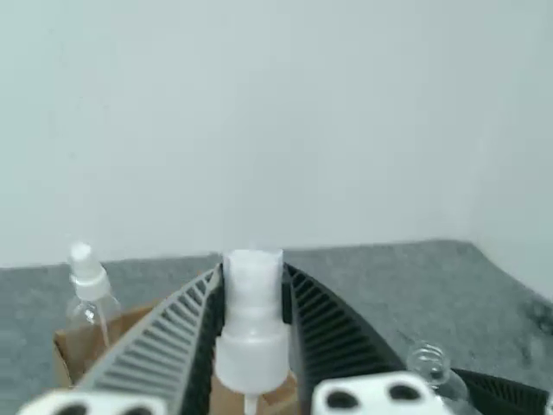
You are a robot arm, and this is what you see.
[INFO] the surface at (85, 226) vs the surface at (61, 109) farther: the surface at (85, 226)
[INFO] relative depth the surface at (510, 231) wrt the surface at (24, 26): 26.6 centimeters
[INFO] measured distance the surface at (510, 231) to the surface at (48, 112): 67.6 centimeters
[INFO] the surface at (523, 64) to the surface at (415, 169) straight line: 23.6 centimeters
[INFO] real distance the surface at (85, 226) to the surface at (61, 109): 15.8 centimeters
